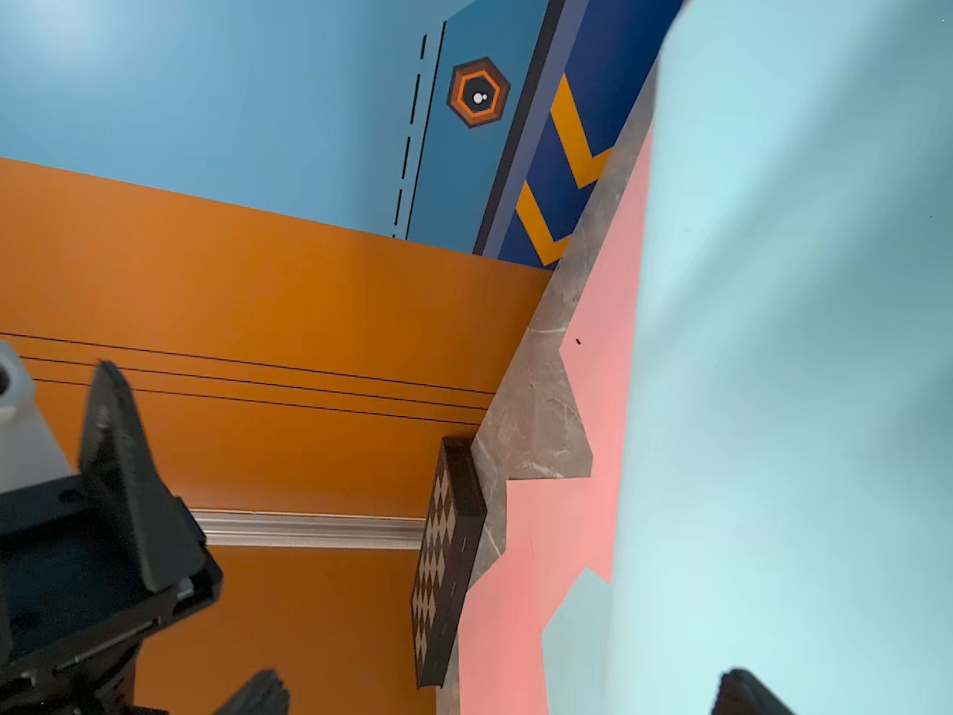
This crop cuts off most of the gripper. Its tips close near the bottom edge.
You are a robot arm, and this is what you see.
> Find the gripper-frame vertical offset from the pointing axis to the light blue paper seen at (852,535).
3.2 cm down
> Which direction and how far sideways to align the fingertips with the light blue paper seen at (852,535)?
12.7 cm right
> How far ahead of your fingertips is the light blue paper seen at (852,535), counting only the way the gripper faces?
approx. 8.3 cm
